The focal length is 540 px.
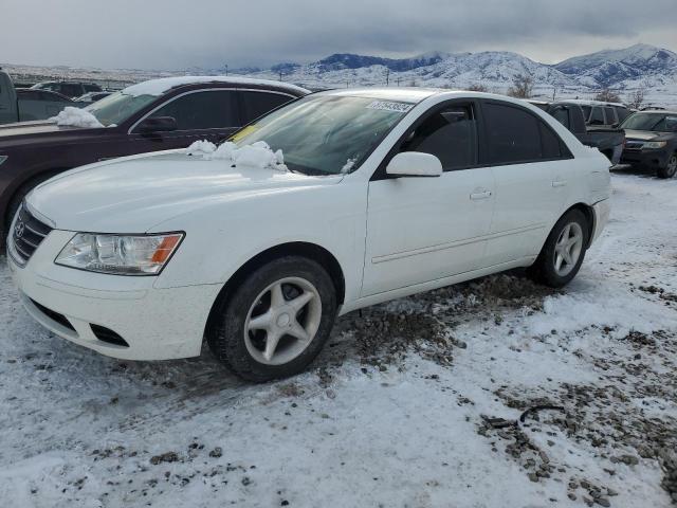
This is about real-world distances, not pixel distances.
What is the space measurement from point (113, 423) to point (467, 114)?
9.99ft

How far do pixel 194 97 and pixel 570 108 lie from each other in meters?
7.34

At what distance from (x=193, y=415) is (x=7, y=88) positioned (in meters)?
9.98

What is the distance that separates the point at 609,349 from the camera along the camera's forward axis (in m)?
3.83

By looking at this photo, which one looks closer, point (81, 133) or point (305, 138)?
point (305, 138)

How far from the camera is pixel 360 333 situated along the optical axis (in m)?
3.76

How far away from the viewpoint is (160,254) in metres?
2.56

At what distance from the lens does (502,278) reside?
16.1 ft

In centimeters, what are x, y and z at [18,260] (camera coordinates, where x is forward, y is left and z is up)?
(296, 175, -4)

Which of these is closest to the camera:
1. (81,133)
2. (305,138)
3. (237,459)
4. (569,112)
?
(237,459)

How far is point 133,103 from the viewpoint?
5.93 metres

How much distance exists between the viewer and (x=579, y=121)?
405 inches

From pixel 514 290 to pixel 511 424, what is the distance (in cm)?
212

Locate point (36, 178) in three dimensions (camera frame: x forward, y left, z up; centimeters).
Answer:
(491, 274, 69)

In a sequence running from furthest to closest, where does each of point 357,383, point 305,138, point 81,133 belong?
point 81,133
point 305,138
point 357,383

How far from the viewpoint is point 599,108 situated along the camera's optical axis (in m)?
14.0

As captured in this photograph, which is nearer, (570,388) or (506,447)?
(506,447)

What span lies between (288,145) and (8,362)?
2165mm

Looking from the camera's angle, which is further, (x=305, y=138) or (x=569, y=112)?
(x=569, y=112)

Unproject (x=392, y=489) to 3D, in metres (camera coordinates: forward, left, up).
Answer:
(2.30, -0.23, -1.00)

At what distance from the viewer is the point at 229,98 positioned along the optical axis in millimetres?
6309

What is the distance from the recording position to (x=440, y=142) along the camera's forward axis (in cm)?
371

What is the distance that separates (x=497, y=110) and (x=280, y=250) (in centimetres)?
226
